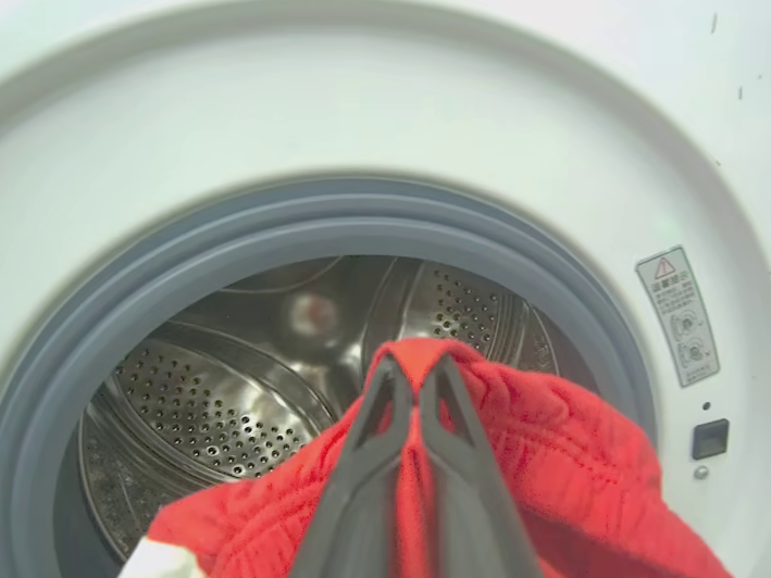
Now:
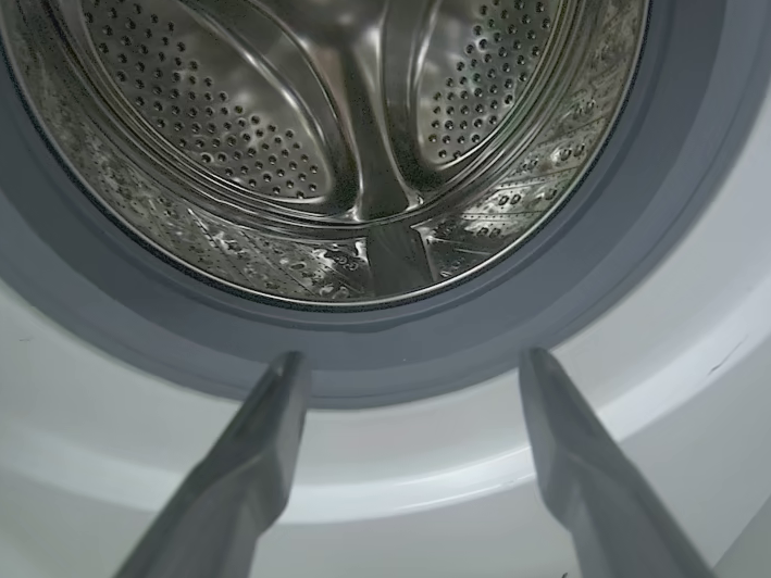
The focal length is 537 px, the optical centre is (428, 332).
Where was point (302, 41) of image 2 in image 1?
[295, 366]
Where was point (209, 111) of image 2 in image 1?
[220, 424]
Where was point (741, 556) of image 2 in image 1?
out of view
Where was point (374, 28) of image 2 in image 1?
[356, 344]
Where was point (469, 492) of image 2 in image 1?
out of view
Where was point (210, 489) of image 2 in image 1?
on the gripper
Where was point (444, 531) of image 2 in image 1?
out of view
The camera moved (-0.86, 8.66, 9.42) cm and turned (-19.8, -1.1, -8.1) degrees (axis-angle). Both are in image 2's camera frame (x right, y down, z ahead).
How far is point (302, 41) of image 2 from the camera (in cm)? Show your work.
In image 1: (295, 366)
Lens distortion: small
With the camera's turn undone = (295, 366) rotated by (19.8, 1.1, 8.1) degrees = (310, 157)
Shift in y = 157 - 41 = 116 px
Pixels from centre = 157 - 332 = -175 px
Depth = (focal length * move down - pixels from centre * move ahead) / shift = (537 * 8.66 - (-175) * 9.42) / 116 = (4650.42 - (-1648.5)) / 116 = 6298.92 / 116 = 54.3 cm
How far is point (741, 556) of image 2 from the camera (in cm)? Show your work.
In image 1: out of view, so can't triangulate
Estimated depth ≈ 55.0 cm
